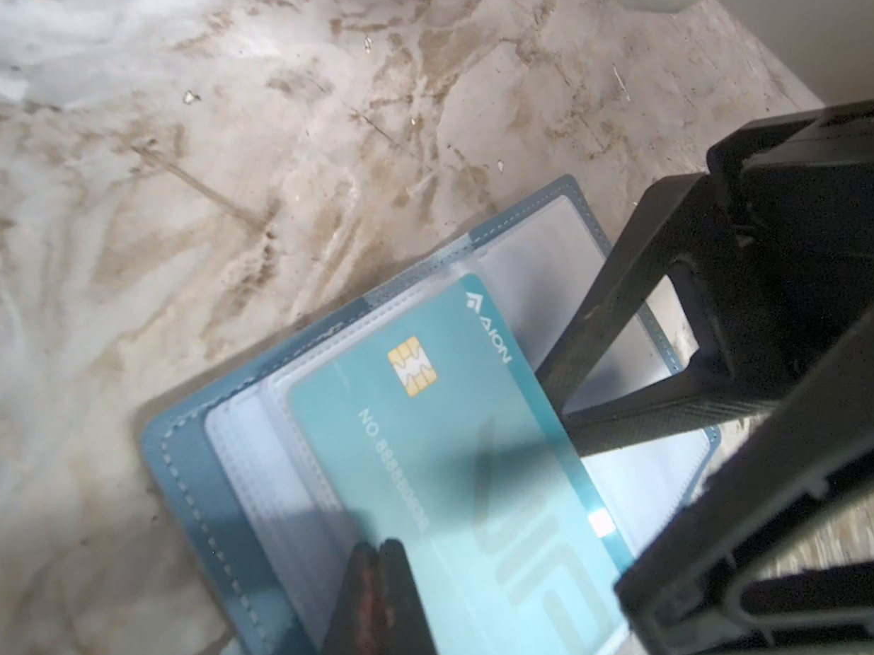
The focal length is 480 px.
[INFO] fingertip approach distance the pale teal credit card: 2.1 centimeters
[INFO] the pale teal credit card L/R of the gripper: right
[INFO] gripper-frame vertical shift to the pale teal credit card: up: 1.7 centimeters
